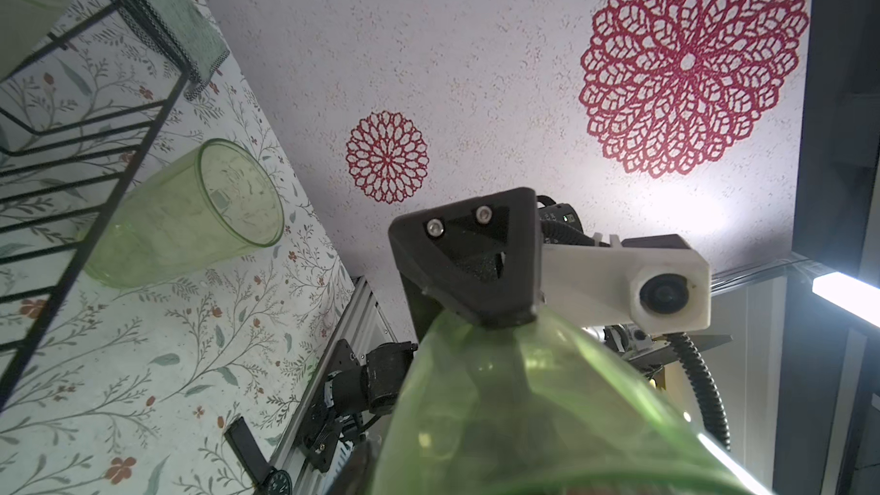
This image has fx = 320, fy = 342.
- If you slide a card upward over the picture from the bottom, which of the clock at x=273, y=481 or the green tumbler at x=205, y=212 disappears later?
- The green tumbler
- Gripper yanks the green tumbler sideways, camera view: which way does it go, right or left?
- Right
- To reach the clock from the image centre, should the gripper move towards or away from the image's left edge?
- Towards
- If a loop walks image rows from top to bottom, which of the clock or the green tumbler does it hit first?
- The green tumbler
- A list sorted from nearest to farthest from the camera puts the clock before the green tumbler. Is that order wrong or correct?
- Wrong
